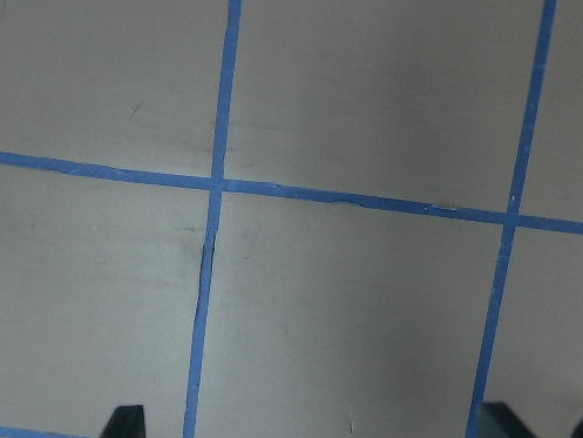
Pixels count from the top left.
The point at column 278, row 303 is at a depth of forty-five centimetres.
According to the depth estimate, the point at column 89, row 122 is forty-three centimetres from the camera.
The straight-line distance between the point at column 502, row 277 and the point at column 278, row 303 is nineteen centimetres.
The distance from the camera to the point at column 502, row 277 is forty-six centimetres.
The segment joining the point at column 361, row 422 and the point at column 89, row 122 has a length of thirty-four centimetres.
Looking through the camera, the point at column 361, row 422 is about forty-seven centimetres away.
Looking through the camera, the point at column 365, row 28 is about forty-three centimetres away.
